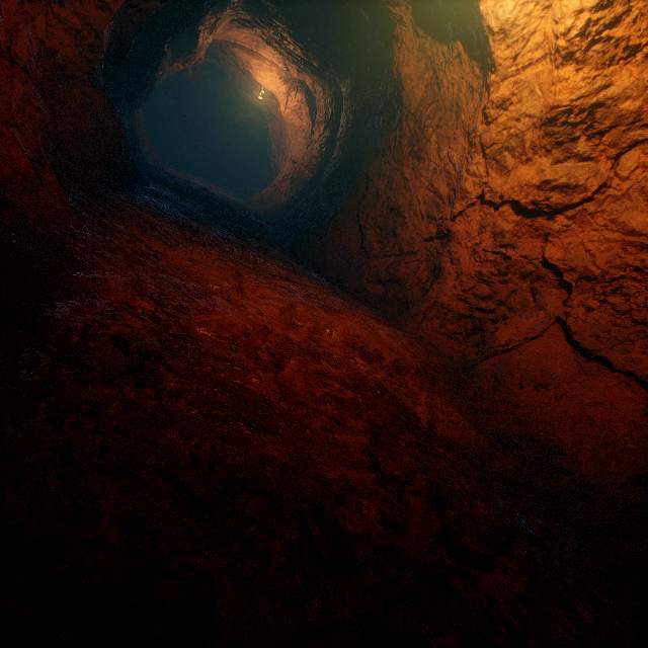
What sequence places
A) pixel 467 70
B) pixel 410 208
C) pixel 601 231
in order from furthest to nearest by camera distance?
1. pixel 410 208
2. pixel 467 70
3. pixel 601 231

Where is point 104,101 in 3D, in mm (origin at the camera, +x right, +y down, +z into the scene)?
(-2997, -3038, 4430)

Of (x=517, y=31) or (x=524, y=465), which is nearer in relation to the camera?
(x=524, y=465)

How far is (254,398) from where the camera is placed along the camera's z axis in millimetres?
1903

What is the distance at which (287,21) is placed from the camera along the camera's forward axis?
25.1 ft

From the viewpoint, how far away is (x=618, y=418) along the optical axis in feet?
8.41

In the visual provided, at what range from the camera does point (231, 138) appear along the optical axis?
16531 mm

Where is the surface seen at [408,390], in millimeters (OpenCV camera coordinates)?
(810, 636, 3105)

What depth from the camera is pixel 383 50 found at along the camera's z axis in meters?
7.04

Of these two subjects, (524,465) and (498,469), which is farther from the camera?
(524,465)

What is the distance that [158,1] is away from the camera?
4688 mm

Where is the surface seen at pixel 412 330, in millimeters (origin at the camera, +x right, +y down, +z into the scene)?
(1371, 102, 5016)

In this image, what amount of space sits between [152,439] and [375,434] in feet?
4.53

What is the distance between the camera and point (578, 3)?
305cm

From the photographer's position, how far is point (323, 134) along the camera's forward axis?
34.9 ft

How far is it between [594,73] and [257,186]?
54.2 feet

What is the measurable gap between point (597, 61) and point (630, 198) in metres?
1.40

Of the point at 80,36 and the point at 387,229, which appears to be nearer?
the point at 80,36

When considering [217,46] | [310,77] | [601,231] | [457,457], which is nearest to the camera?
[457,457]

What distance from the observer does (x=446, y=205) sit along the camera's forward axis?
18.2 ft

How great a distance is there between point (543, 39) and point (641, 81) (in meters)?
1.17

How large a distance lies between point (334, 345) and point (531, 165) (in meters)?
3.40

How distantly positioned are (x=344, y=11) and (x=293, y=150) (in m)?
6.41
